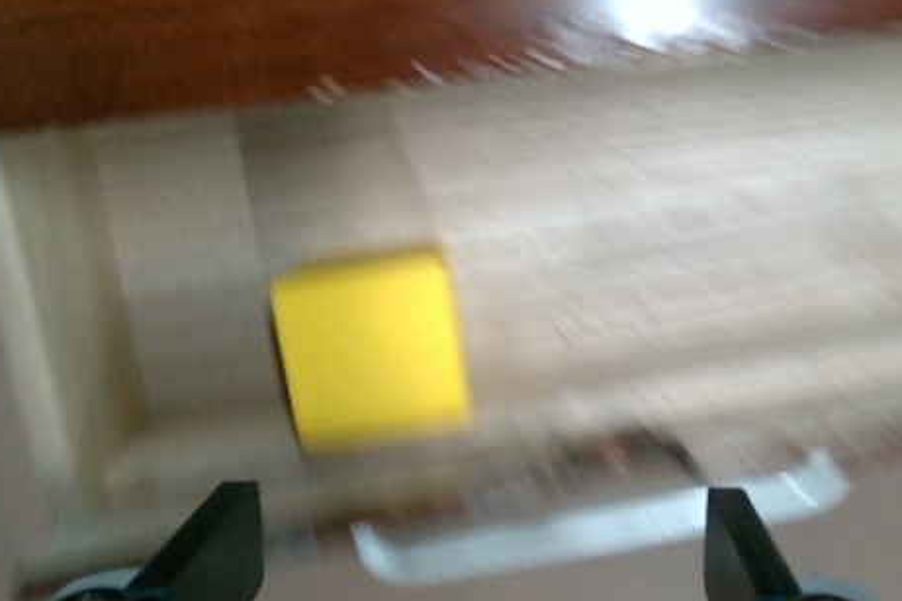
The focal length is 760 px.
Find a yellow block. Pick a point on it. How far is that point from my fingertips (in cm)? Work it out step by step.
Where the fingertips would meet: pixel (491, 506), depth ≈ 16.4 cm
Yellow block: pixel (364, 323), depth ≈ 22.4 cm
Forward = object depth − fingertip depth = 22.4 − 16.4 = 6.0 cm
Right of the fingertips ≈ -4.1 cm
Down from the fingertips ≈ -3.2 cm
Straight-line distance = √(forward² + right² + down²) = √(6.0² + (-4.1)² + (-3.2)²) = 7.9 cm
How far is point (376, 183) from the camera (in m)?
0.260
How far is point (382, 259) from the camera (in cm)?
24.3
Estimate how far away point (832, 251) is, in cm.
28.3
